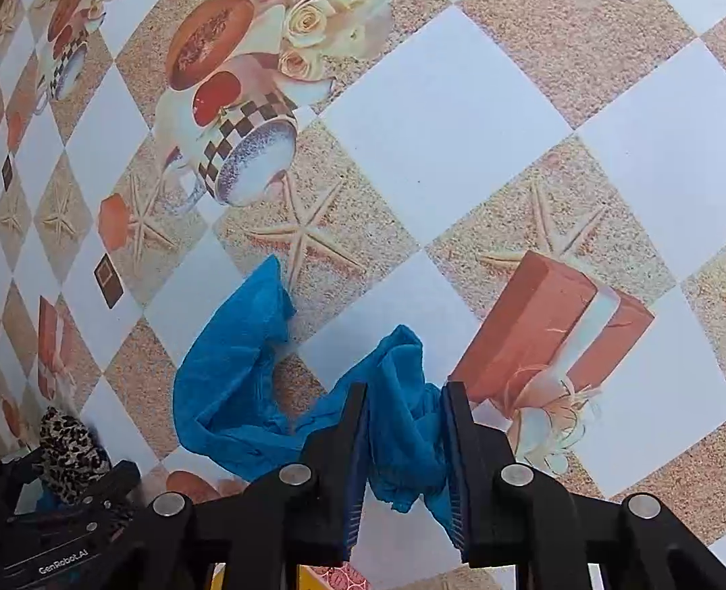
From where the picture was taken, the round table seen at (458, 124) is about 12.9 cm away.
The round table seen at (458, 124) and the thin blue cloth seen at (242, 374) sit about 11.1 cm from each other.
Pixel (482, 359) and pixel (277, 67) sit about 13.8 cm from each other.
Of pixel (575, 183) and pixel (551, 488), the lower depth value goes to pixel (551, 488).
